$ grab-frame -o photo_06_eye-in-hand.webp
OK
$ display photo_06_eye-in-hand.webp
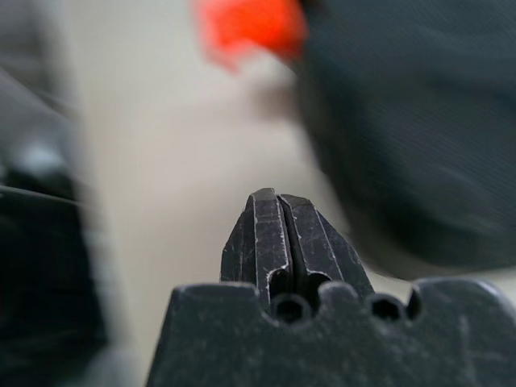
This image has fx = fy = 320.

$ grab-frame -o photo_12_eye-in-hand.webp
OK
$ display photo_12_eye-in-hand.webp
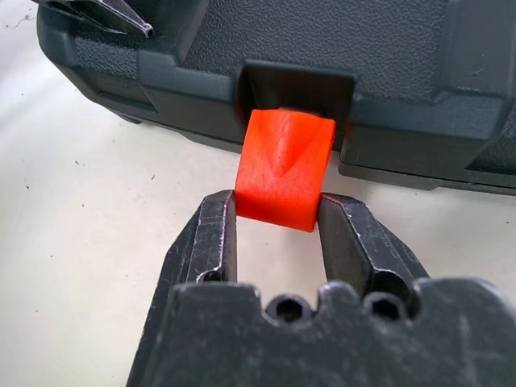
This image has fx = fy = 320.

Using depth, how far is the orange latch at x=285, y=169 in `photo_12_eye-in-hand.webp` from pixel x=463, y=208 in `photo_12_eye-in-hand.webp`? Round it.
3 in
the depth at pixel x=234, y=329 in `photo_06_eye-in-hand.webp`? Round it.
2 in
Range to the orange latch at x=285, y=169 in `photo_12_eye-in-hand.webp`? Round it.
4 in
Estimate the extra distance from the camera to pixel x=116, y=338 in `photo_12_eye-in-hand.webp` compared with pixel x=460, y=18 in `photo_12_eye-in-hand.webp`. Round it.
2 in
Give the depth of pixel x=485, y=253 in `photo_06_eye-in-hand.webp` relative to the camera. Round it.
4 in
